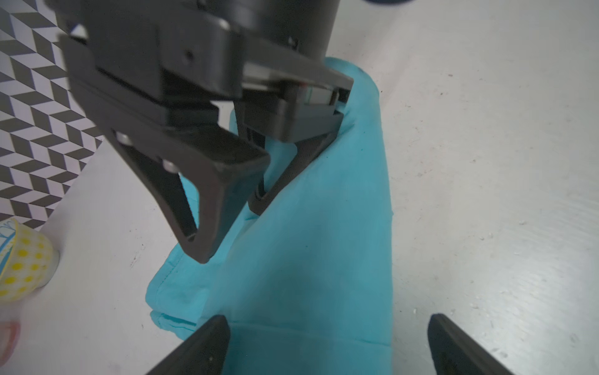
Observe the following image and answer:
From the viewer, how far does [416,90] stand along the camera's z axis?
0.624ft

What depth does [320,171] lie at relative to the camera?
122 millimetres

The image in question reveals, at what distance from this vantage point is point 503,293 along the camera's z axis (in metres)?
0.129

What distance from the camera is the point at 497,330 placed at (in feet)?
0.409

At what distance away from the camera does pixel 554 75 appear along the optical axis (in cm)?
15.5

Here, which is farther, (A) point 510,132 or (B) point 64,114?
(B) point 64,114

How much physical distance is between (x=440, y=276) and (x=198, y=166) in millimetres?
157

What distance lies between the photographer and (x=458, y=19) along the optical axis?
0.646 ft

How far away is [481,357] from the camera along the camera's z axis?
6.4 cm

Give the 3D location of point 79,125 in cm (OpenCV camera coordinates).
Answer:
(-43.7, -12.4, 39.5)

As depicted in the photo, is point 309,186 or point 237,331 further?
point 309,186

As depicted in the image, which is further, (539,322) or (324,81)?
(539,322)

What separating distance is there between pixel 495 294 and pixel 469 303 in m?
0.016

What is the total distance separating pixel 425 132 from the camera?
0.576 ft

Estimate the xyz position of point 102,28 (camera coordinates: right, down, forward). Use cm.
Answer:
(-5.7, -4.3, 5.8)

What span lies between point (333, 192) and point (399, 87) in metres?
0.140

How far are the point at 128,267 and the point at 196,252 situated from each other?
24.8 centimetres

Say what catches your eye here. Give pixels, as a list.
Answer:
- patterned bowl (22, 259)
- cloth (324, 253)
